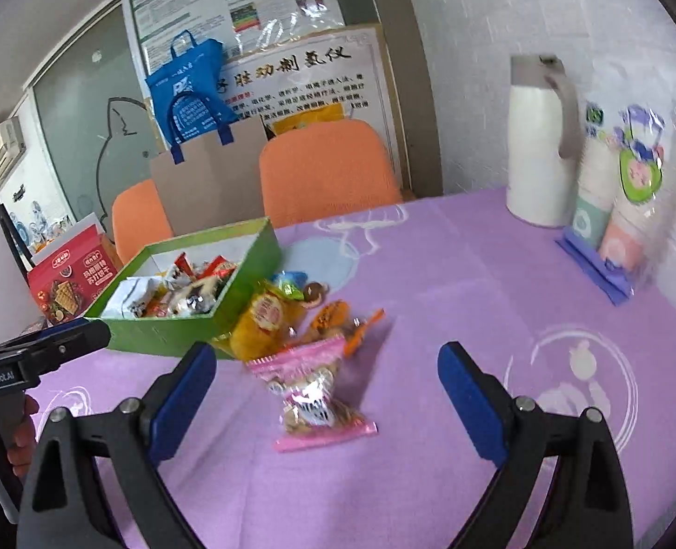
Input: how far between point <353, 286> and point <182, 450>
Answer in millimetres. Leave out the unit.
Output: 270
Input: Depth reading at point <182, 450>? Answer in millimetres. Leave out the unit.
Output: 201
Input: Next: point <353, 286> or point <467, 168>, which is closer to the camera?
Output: point <353, 286>
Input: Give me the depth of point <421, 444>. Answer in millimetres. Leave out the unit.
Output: 182
